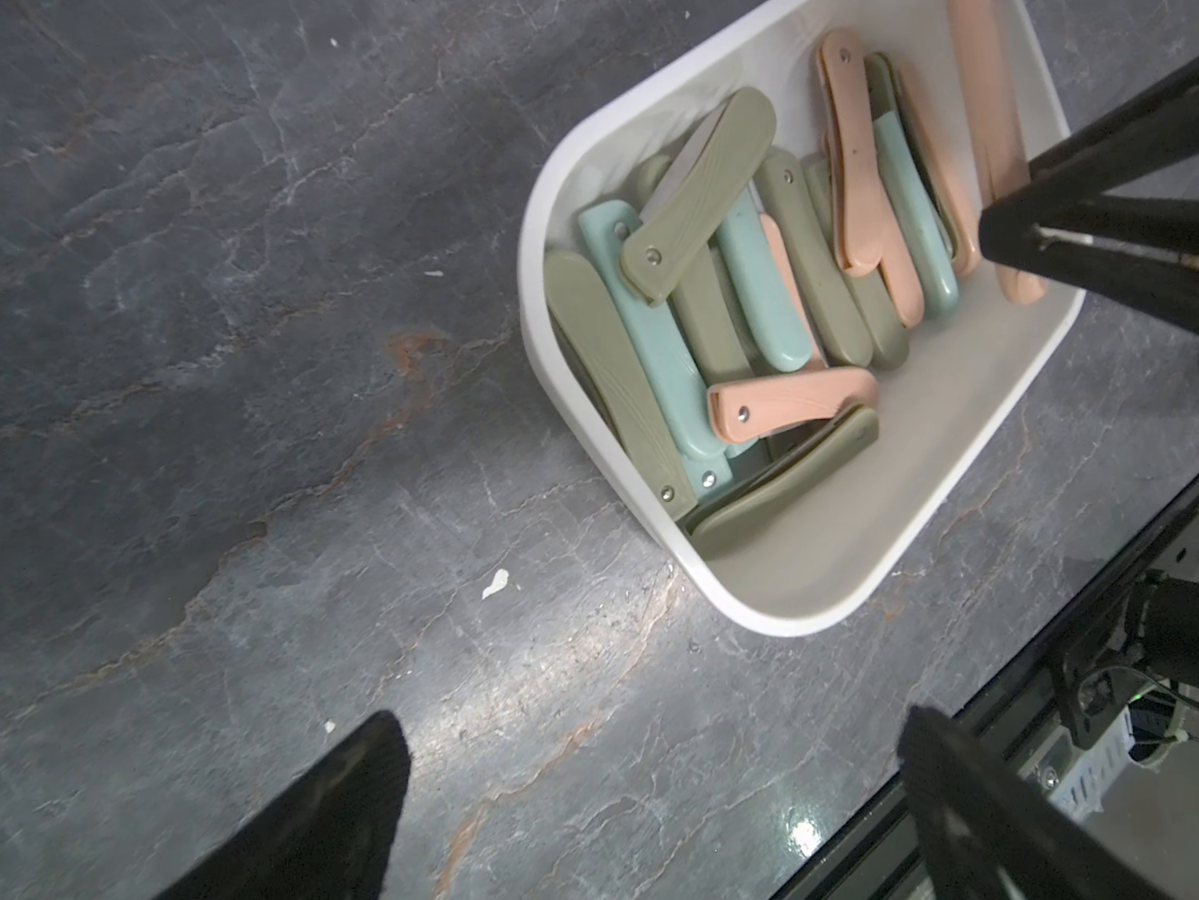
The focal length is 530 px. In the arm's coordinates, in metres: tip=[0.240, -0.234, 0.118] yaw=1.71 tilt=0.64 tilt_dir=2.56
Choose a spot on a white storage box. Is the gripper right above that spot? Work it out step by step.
White storage box: at (790, 584)
Going straight down, the gripper lands at: (517, 580)
Gap right in the image: about 0.085 m
Gap up in the image: about 0.000 m
Image right, in the arm's axes = (cos(yaw), sin(yaw)) = (cos(1.71), sin(1.71)) = (-0.139, 0.990)
Image up, in the arm's axes = (-sin(yaw), cos(yaw)) = (-0.990, -0.139)
Move = gap right * image right + gap up * image up = 0.085 * (-0.139, 0.990) + 0.000 * (-0.990, -0.139) = (-0.012, 0.084) m
Target = tip + move = (0.240, -0.234) + (-0.012, 0.084) = (0.228, -0.150) m
Distance to move = sqrt((-0.012)^2 + 0.084^2) = 0.085 m
Lined up (within 0.02 m)? 0.085 >= 0.02, so no
